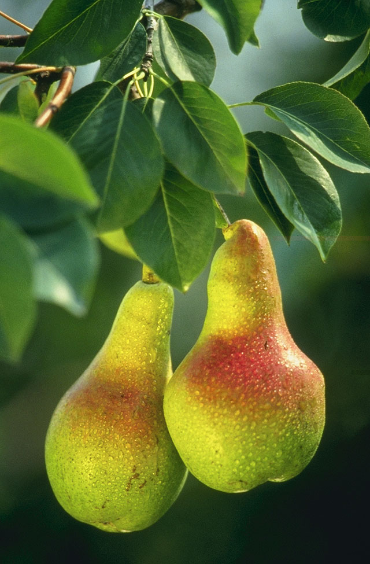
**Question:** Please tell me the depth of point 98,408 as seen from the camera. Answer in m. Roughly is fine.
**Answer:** 0.46 meters

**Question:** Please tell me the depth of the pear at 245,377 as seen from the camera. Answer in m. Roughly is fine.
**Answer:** 0.45 meters

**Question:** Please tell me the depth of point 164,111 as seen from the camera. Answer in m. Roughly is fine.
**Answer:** 0.41 meters

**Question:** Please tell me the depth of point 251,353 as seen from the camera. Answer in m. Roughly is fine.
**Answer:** 0.46 meters

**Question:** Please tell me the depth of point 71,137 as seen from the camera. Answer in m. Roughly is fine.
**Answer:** 0.40 meters

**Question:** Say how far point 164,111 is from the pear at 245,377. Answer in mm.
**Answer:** 115 millimeters

